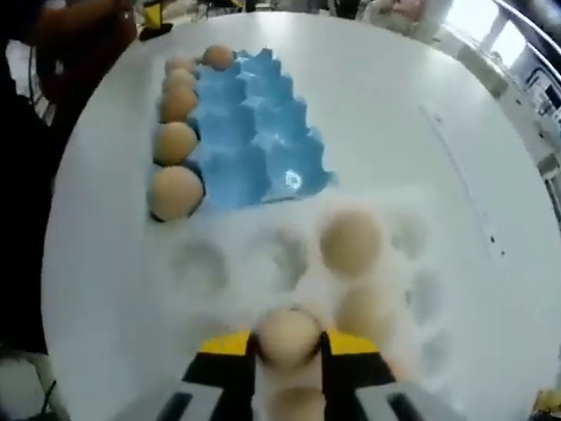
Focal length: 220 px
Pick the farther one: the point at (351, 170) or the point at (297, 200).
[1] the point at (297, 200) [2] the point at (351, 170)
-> [2]
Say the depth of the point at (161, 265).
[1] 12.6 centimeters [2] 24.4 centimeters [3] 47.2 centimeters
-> [1]
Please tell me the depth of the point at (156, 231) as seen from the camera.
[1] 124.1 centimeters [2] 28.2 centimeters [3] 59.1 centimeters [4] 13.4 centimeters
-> [4]
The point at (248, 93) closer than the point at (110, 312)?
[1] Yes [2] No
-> [2]
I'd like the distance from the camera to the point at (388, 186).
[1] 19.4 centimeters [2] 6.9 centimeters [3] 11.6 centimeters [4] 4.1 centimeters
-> [1]
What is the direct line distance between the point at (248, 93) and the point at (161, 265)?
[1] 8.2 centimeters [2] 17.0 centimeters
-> [2]
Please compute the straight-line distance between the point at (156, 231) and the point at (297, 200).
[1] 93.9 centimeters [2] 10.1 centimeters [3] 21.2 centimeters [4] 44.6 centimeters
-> [2]
